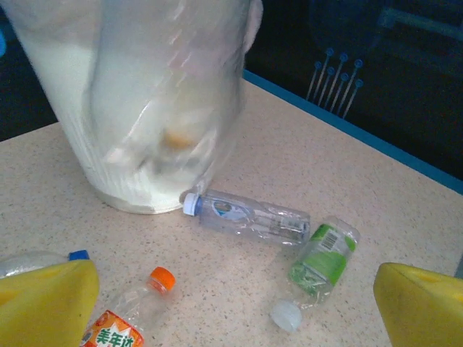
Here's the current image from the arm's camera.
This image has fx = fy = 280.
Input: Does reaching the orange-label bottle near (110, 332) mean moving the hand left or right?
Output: Left.
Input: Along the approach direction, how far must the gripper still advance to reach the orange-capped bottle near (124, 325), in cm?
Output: 10.4 cm along the approach axis.
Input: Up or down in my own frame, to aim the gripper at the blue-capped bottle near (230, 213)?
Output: You'd move down.
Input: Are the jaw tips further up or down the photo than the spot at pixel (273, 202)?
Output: In the photo, the jaw tips appear further down.
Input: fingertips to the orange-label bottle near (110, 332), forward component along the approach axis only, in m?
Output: It's 0.097 m.
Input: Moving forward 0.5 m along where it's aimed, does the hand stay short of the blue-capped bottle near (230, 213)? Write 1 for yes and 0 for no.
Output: 0
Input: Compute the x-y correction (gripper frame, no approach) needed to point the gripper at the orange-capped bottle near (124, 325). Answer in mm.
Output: Shift 107 mm left and 182 mm down.
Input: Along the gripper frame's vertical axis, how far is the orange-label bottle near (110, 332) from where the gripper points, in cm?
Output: It's 18.2 cm down in the gripper's frame.
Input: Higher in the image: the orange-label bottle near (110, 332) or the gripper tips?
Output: The gripper tips are higher in the image.
